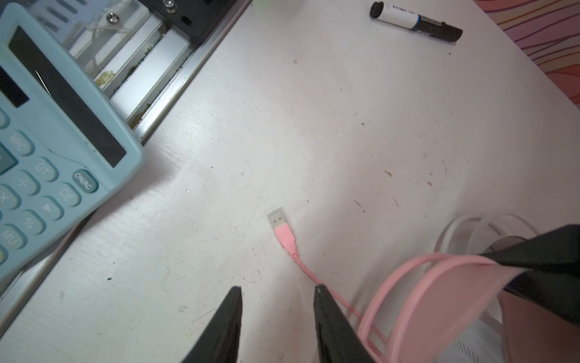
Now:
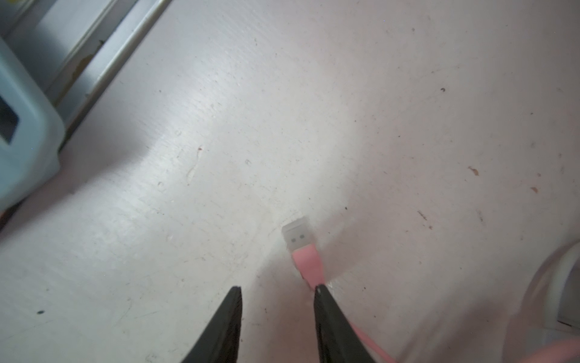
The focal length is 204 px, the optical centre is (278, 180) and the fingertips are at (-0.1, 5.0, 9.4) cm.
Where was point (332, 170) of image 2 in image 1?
[297, 177]
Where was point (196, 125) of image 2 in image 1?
[209, 152]
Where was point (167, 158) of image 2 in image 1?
[191, 174]
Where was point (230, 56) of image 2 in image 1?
[229, 110]
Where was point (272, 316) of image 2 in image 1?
[263, 275]
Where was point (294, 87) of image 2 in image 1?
[269, 127]
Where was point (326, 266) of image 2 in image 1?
[297, 239]
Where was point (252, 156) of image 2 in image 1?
[245, 170]
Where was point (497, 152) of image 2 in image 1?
[402, 161]
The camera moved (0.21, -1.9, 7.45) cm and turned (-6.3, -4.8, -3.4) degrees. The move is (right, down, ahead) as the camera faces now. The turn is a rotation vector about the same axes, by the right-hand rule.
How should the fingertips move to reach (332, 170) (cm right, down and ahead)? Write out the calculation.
Same point in image 1: (297, 177)
Lens distortion: small
Without the rotation = (297, 177) rotated by (6.3, 4.8, 3.4) degrees = (315, 156)
Disparity in x = 315 - 332 = -17 px
Pixels from centre = 315 - 278 = 37 px
Depth = (focal length · move right - pixels from centre · move ahead) / disparity = (204 · 0.21 - 37 · 7.45) / (-17) = (42.84 - 275.65) / (-17) = -232.81 / (-17) = 13.7 cm
Right of the camera = (x - centre x) · depth / focal length = (332 - 278) · 13.7 / 204 = 3.6 cm
Down from the camera = (y - centre y) · depth / focal length = (170 - 180) · 13.7 / 204 = -0.7 cm
From the fingertips = (right, down, depth) - fingertips = (3.6, -0.7, 13.7) - (-0.1, 5.0, 9.4) = (3.7, -5.7, 4.3) cm
Between the fingers? no
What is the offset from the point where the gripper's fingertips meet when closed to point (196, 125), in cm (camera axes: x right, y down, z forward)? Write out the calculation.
Same point in image 1: (209, 152)
Lens distortion: small
Without the rotation = (209, 152) rotated by (6.3, 4.8, 3.4) degrees = (229, 126)
Disparity in x = 229 - 196 = 33 px
Pixels from centre = 229 - 278 = -49 px
Depth = (focal length · move right - pixels from centre · move ahead) / disparity = (204 · 0.21 - (-49) · 7.45) / 33 = (42.84 - (-365.05)) / 33 = 407.89 / 33 = 12.4 cm
Right of the camera ≈ -5.0 cm
Down from the camera ≈ -3.1 cm
From the fingertips = (right, down, depth) - fingertips = (-5.0, -3.1, 12.4) - (-0.1, 5.0, 9.4) = (-4.9, -8.1, 3.0) cm
Between the fingers? no
